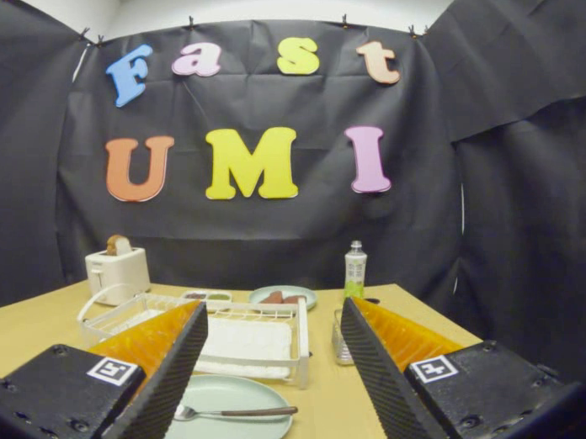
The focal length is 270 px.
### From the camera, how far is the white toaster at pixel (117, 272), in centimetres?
59.6 cm

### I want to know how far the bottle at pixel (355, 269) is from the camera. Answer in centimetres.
71.4 cm

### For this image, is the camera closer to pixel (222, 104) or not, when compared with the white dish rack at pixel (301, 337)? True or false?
False

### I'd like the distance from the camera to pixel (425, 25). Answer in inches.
40.2 in

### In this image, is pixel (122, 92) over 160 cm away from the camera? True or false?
False

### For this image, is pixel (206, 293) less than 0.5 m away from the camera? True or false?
False

